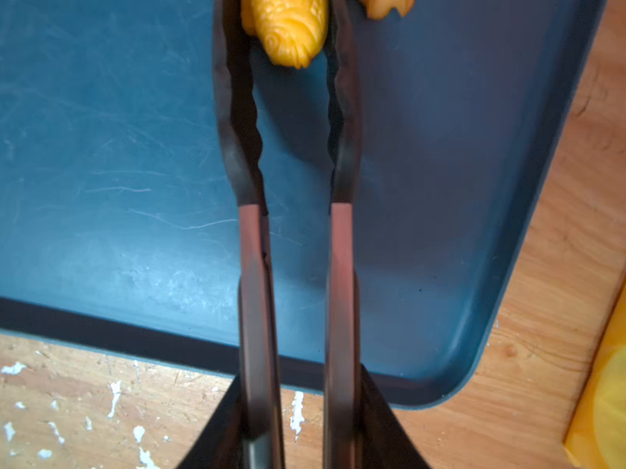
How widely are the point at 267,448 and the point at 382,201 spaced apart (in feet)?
0.36

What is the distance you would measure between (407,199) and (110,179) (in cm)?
14.9

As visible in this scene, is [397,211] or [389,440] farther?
[397,211]

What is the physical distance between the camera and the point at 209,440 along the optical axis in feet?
0.21

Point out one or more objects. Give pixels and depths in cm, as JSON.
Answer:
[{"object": "fish cookie", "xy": [288, 28], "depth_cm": 10.0}]

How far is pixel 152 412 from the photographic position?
0.15 meters

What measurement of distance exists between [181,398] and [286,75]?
0.17 m

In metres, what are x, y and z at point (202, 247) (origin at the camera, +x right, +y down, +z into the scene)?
(-0.057, 0.006, 0.132)

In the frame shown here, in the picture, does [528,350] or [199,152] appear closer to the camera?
[199,152]

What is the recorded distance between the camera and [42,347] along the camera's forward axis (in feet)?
0.44

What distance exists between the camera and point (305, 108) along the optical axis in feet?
0.42

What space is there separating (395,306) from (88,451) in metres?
0.19

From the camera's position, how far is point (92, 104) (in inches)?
4.52

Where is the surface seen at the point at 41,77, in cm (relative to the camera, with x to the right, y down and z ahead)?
(-12.1, -6.5, 11.1)

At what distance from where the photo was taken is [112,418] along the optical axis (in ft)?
0.48

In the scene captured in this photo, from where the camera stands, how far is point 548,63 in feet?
0.45

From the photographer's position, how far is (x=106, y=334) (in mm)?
131

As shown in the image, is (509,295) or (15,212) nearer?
(15,212)
